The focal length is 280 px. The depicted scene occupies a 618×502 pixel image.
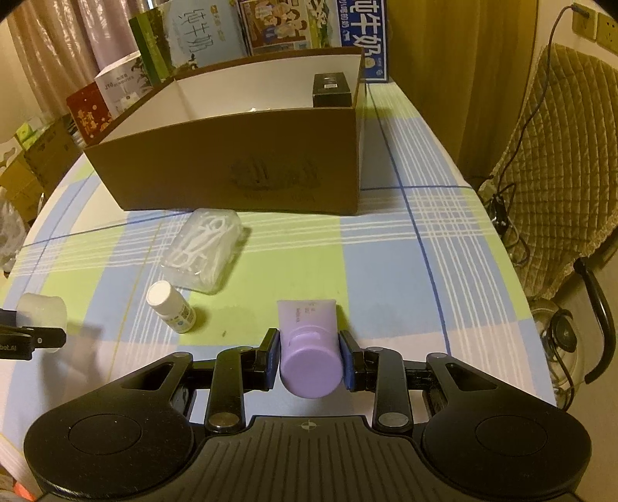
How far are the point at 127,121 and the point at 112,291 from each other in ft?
0.836

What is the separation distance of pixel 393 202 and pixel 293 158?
0.392 ft

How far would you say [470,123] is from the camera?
0.667m

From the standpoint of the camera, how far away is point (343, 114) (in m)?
0.199

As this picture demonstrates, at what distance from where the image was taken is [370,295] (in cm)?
23.5

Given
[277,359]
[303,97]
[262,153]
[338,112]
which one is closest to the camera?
[277,359]

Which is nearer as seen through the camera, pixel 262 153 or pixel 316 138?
pixel 316 138

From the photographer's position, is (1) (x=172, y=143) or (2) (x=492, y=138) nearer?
(1) (x=172, y=143)

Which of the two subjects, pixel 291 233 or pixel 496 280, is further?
pixel 291 233

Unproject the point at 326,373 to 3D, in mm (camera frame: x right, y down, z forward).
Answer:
(7, 42, 110)

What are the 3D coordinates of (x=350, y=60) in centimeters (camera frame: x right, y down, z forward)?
(6.2, -30.4, 34.2)

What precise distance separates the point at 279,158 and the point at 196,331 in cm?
16.9

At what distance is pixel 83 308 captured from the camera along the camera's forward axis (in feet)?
0.868

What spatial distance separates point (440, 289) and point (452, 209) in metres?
0.105

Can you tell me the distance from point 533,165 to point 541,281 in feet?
0.971

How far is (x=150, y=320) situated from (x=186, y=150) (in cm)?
16.9

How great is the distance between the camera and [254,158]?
0.819 ft

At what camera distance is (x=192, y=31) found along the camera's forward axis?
0.369 meters

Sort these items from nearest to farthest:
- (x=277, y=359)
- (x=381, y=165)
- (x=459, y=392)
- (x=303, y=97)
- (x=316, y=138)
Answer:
(x=459, y=392), (x=277, y=359), (x=316, y=138), (x=381, y=165), (x=303, y=97)

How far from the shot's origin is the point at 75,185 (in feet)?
1.486

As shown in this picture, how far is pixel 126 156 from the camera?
267 millimetres

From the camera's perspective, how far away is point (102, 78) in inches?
15.62

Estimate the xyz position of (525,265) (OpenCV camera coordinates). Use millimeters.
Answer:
(540, -6, 573)
